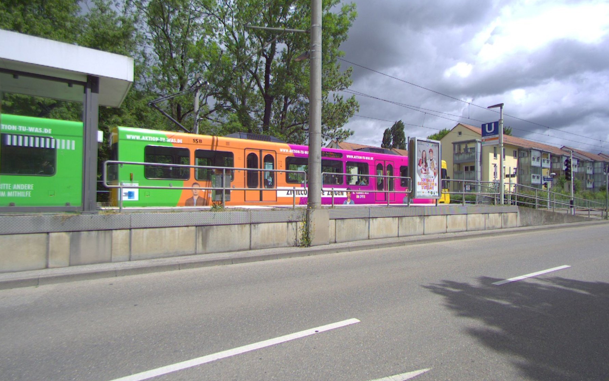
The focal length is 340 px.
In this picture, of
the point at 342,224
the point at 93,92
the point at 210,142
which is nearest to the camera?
the point at 93,92

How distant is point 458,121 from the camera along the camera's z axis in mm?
51690

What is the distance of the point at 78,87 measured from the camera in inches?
256

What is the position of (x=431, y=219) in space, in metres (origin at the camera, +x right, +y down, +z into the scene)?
(4.14, 0.90, 11.10)

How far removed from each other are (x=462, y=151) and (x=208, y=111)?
3638 cm

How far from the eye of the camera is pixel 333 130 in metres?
27.5

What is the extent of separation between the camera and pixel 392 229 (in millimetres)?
10071

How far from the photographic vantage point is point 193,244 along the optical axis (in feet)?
22.1

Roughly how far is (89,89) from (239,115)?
14.1 meters

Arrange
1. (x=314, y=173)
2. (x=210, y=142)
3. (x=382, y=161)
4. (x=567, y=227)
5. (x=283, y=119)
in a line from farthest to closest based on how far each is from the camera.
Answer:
(x=283, y=119) > (x=382, y=161) > (x=567, y=227) > (x=210, y=142) > (x=314, y=173)

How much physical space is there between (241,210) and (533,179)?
193 feet

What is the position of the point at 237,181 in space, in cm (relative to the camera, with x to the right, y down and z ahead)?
(-263, -34, 1316)

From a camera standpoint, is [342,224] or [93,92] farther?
[342,224]

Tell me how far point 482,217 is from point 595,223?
7.95m

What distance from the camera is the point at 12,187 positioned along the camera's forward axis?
932 cm

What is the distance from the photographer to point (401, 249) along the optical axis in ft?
27.6

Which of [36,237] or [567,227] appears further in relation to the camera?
[567,227]

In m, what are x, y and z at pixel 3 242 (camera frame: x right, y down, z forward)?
(-4.60, 0.77, 5.09)

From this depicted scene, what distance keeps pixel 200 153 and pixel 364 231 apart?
8665 millimetres

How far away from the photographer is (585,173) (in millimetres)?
69676

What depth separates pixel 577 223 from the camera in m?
16.0

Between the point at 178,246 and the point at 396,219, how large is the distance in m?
6.28

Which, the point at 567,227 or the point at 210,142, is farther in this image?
the point at 567,227
